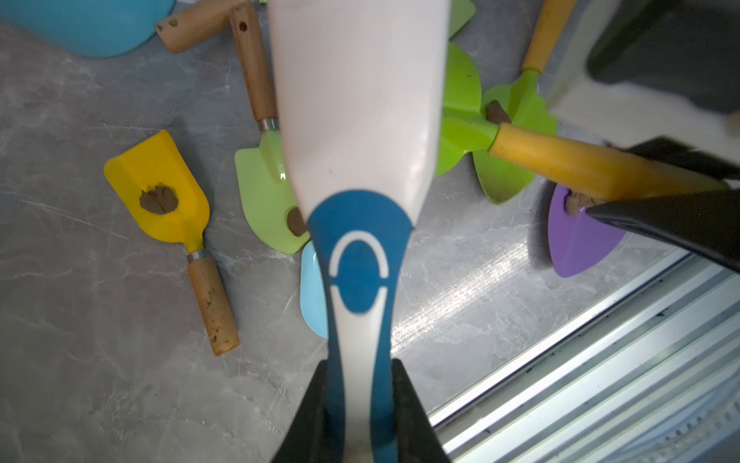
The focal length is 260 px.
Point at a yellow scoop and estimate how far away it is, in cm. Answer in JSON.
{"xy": [150, 166], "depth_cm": 23.3}
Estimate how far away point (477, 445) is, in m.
0.248
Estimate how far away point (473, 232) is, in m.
0.239
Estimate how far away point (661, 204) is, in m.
0.108
